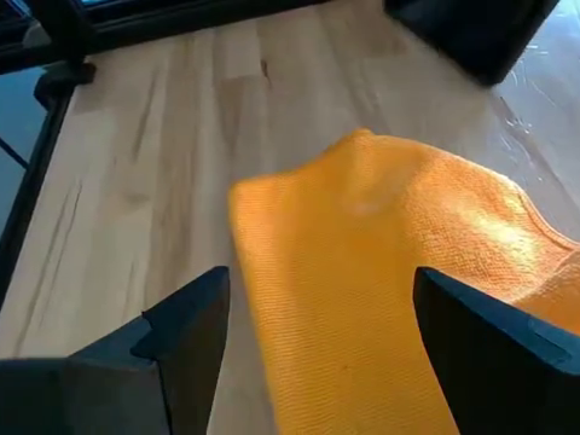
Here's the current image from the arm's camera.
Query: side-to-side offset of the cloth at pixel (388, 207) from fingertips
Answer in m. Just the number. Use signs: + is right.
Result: 0.043
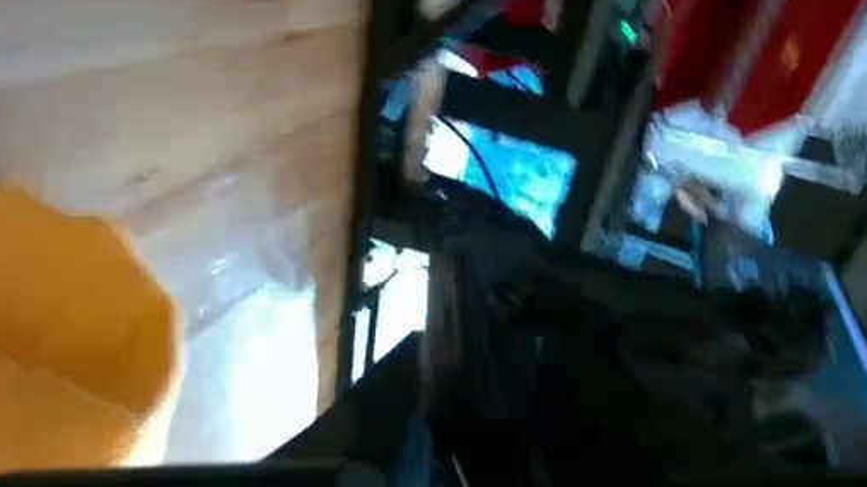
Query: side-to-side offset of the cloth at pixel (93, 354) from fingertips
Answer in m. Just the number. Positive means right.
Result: -0.152
